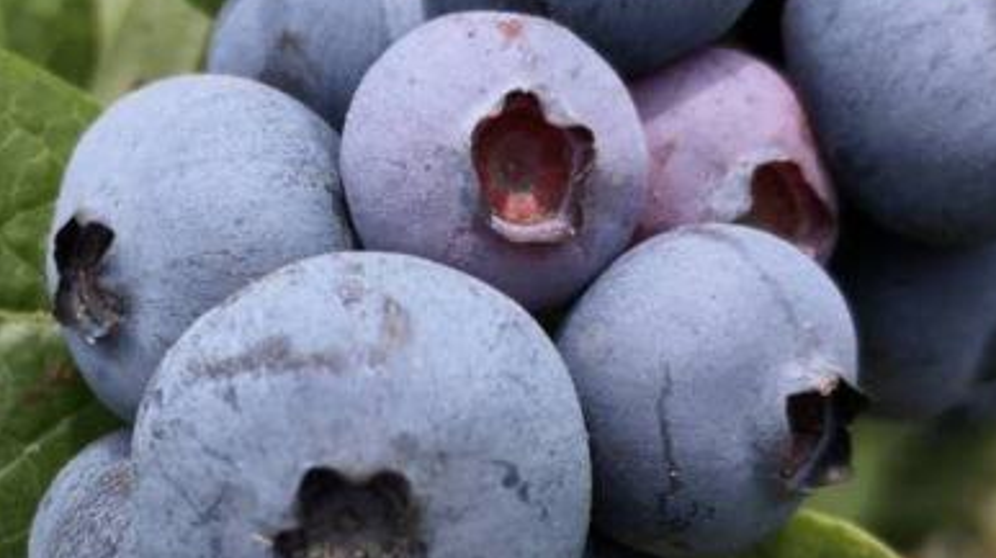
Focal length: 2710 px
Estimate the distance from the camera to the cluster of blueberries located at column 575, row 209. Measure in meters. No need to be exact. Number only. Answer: 0.12
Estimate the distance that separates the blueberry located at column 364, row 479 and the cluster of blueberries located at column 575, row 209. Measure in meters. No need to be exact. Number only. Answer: 0.02
